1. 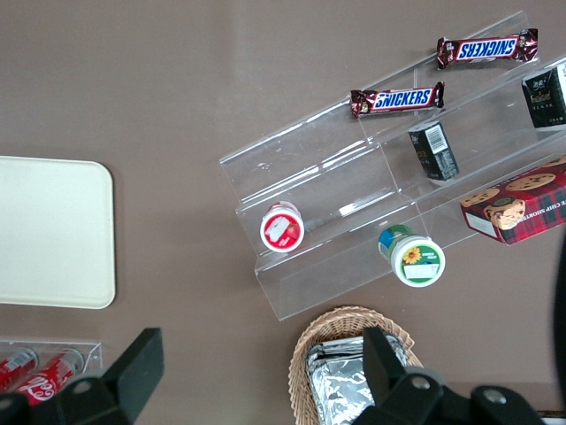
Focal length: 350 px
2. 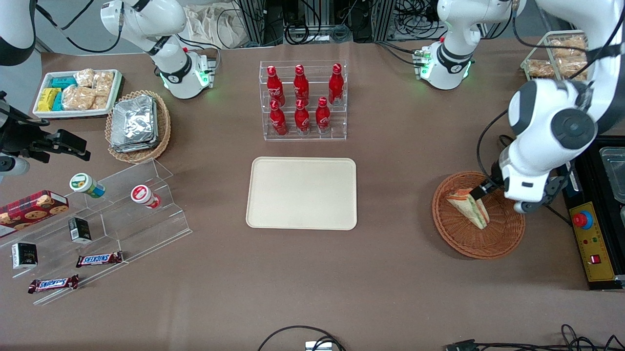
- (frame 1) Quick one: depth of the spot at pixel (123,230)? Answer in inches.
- 23.5 in
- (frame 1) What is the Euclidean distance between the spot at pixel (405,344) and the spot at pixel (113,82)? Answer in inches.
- 25.1 in
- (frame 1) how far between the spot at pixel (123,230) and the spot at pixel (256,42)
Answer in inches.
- 14.9 in
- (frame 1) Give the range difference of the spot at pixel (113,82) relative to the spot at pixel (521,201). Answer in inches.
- 7.9 in
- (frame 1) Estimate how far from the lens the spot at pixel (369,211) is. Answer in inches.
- 22.8 in
